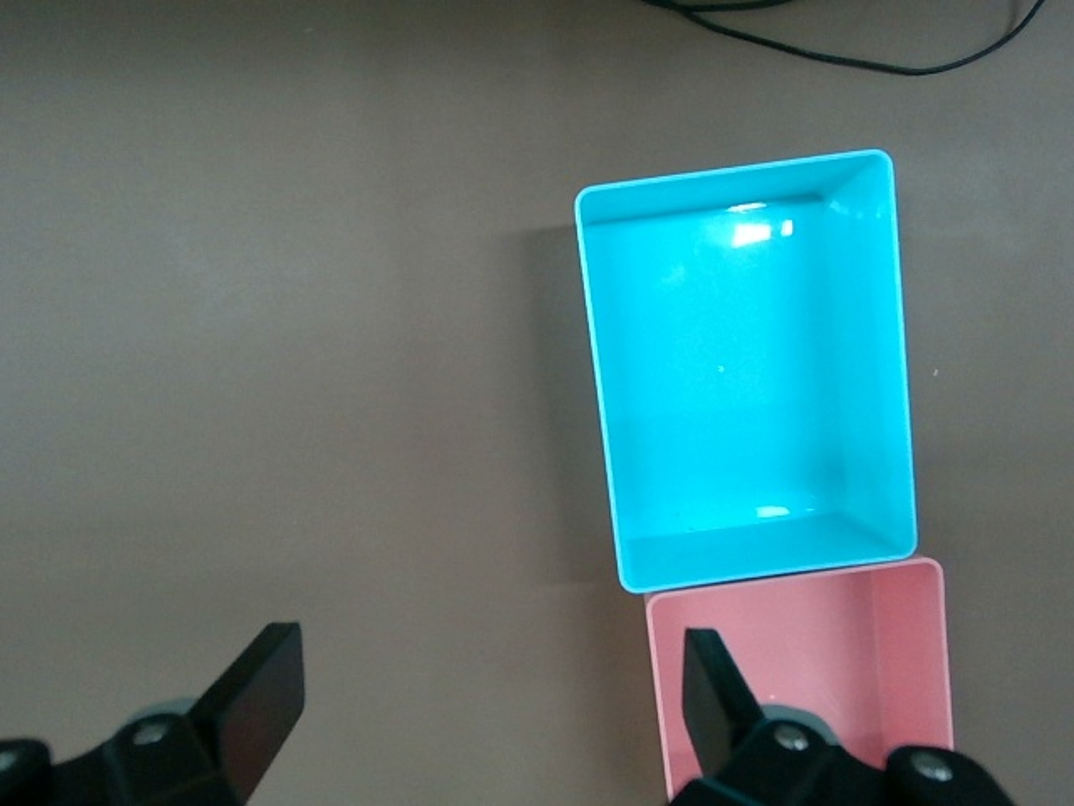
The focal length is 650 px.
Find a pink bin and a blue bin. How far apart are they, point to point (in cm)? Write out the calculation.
Pink bin: at (844, 645), depth ~ 61.7 cm
Blue bin: at (744, 294), depth ~ 58.4 cm
Difference across the image ~ 34.7 cm
Depth difference = 61.7 - 58.4 = 3.3 cm
Distance = sqrt(difference across the image**2 + depth difference**2) = sqrt(34.7**2 + 3.3**2) = 34.9 cm
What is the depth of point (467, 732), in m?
0.636
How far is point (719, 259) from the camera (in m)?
0.581
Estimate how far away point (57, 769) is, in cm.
10.5
